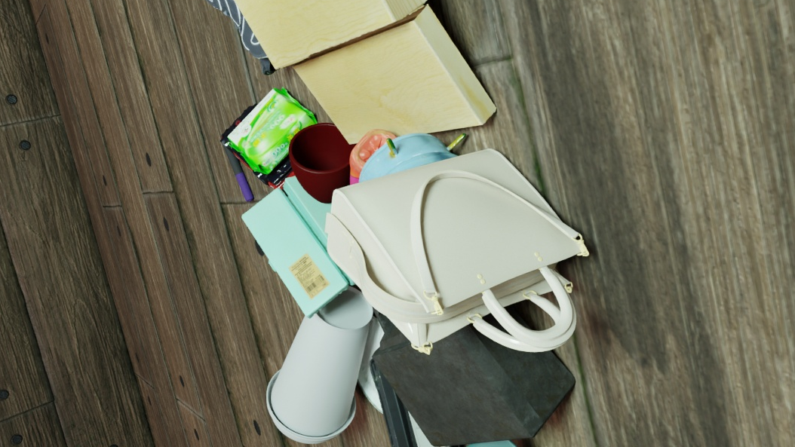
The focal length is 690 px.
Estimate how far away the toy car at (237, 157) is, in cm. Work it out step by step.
Opposite edges: (236, 118), (277, 187)
True size across the view ~ 11.8 cm
Size in the image = sqrt((277 - 236)**2 + (187 - 118)**2) = 80 px
Depth = focal length * true size / size in the image = 690 * 11.8 / 80 = 101.8 cm
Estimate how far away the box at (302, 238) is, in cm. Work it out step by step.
Opposite edges: (270, 192), (341, 293)
True size across the view ~ 16.0 cm
Size in the image = sqrt((341 - 270)**2 + (293 - 192)**2) = 123 px
Depth = focal length * true size / size in the image = 690 * 16.0 / 123 = 89.8 cm
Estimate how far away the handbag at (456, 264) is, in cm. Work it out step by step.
Opposite edges: (327, 251), (588, 251)
True size across the view ~ 22.0 cm
Size in the image = 588 - 327 = 261 px
Depth = focal length * true size / size in the image = 690 * 22.0 / 261 = 58.2 cm
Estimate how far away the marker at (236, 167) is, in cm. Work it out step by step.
Opposite edges: (223, 140), (249, 202)
True size across the view ~ 11.8 cm
Size in the image = sqrt((249 - 223)**2 + (202 - 140)**2) = 67 px
Depth = focal length * true size / size in the image = 690 * 11.8 / 67 = 121.5 cm
